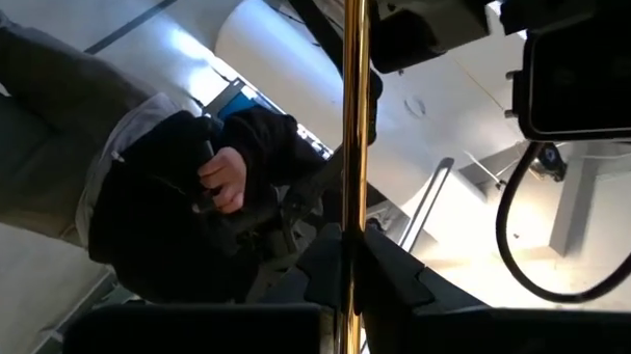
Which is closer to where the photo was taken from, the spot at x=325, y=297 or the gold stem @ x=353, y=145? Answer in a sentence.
Comparing how far the spot at x=325, y=297 and the gold stem @ x=353, y=145 are from the camera, the nearer is the spot at x=325, y=297.

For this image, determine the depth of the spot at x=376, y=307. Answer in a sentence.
The estimated depth of the spot at x=376, y=307 from the camera is 0.075 meters.

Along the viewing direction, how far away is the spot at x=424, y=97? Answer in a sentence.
The distance between the lens and the spot at x=424, y=97 is 3.072 meters.

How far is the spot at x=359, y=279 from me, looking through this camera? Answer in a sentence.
The spot at x=359, y=279 appears at a camera distance of 0.090 meters.

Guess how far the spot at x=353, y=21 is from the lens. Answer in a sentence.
Along the camera's viewing axis, the spot at x=353, y=21 is 0.077 meters out.

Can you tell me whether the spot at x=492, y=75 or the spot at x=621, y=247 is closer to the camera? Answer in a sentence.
Of the spot at x=492, y=75 and the spot at x=621, y=247, nearest the camera position is the spot at x=621, y=247.

